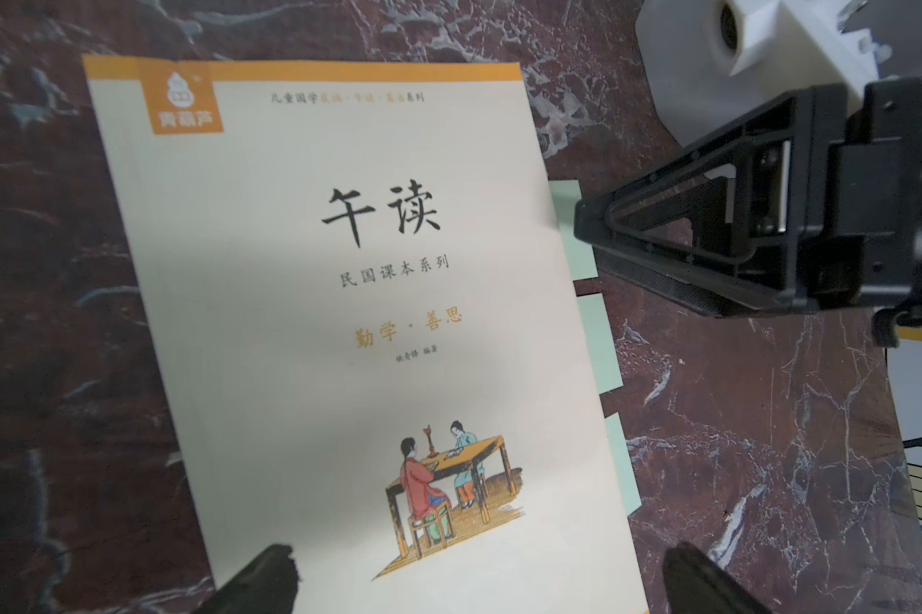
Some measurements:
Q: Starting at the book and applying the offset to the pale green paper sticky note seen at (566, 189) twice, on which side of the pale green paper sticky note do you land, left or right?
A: Right
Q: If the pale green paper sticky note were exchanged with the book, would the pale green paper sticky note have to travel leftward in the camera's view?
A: Yes
